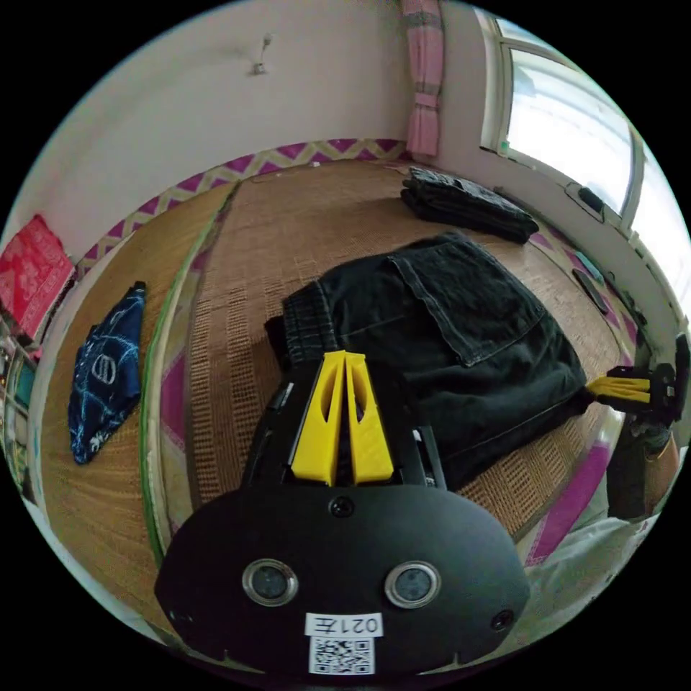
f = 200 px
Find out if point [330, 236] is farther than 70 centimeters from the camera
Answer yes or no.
no
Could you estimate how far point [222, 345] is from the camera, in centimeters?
26.9 centimeters
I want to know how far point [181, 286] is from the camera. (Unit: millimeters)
363 millimeters
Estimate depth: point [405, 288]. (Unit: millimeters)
257 millimeters
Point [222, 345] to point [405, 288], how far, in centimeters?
27.5 centimeters
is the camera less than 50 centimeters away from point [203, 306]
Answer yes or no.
yes
